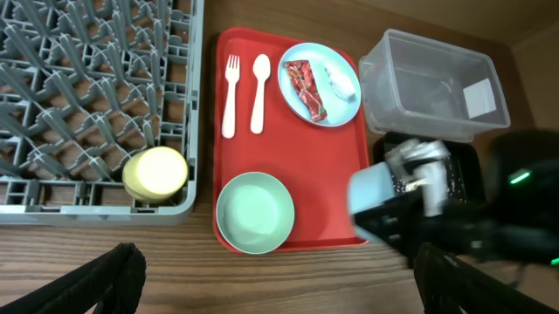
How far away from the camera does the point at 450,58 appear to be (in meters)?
0.641

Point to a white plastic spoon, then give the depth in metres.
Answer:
(260, 80), 0.524 metres

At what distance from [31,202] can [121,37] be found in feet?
0.849

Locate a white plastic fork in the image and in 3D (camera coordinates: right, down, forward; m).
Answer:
(229,96), at (-0.089, -0.107, 0.493)

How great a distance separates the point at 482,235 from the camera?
26.8 cm

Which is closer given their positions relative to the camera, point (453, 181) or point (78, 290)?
point (78, 290)

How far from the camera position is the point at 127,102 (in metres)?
0.431

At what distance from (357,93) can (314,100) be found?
4.14 inches

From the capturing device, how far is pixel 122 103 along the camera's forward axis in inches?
16.79

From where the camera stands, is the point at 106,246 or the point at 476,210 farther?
the point at 106,246

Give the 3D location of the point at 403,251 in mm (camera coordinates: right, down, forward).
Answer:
(141, 108, 322)

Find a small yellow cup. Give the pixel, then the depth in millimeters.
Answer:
[156, 171], 329 millimeters

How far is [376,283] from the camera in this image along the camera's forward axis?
0.507m

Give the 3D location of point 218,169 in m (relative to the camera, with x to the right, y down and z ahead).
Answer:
(-0.099, 0.020, 0.459)

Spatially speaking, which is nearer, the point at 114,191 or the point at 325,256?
the point at 114,191

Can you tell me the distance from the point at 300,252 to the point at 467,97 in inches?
22.62

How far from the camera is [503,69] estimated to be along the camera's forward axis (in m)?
0.840

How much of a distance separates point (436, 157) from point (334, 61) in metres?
0.349

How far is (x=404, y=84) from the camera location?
2.198 feet

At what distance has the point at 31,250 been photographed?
35.2 centimetres
